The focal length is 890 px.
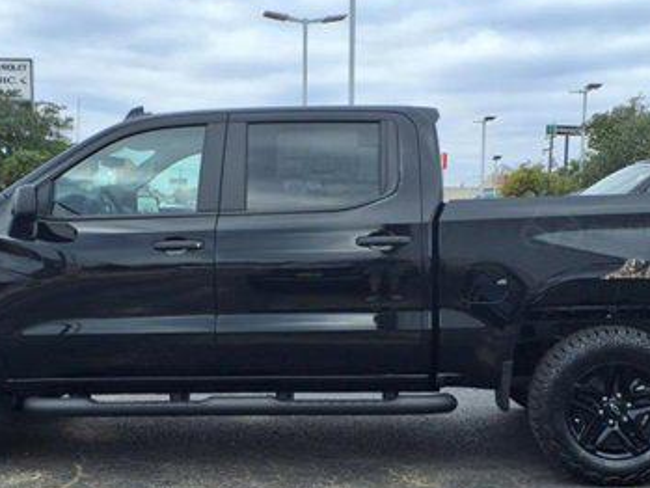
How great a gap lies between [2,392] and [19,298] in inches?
20.7

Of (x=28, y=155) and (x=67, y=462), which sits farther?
(x=28, y=155)

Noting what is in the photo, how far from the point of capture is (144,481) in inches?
178

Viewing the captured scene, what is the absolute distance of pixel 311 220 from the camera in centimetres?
459

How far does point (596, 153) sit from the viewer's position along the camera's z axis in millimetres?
38522

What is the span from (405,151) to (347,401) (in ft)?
4.39

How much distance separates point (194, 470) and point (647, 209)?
269 centimetres

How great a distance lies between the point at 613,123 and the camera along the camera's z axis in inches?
1519

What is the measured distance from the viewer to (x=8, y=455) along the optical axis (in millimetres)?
5027

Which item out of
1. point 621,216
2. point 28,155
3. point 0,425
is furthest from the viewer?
point 28,155

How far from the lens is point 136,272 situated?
4.55 m

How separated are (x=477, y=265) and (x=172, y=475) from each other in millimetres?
1923

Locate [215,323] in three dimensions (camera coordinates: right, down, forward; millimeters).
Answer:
(-563, 406, 4548)

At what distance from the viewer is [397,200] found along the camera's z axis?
462 centimetres

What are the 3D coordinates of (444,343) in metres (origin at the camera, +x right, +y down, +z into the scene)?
(0.61, 0.51, 4.56)

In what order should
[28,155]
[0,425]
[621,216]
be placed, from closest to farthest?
[621,216] → [0,425] → [28,155]

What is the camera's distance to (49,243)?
15.0ft

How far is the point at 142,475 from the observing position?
4.62 m

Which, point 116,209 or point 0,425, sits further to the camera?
point 0,425

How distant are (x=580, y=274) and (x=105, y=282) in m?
2.40

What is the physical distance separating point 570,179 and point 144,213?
40.1m

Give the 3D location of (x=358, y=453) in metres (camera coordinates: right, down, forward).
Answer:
(0.19, 1.21, 5.08)
